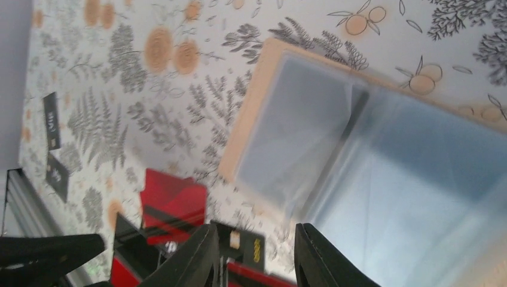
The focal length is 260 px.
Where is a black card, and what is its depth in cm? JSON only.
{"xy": [49, 100], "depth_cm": 39.2}
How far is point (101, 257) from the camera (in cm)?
32.4
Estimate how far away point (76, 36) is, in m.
0.33
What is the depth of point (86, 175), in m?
0.34
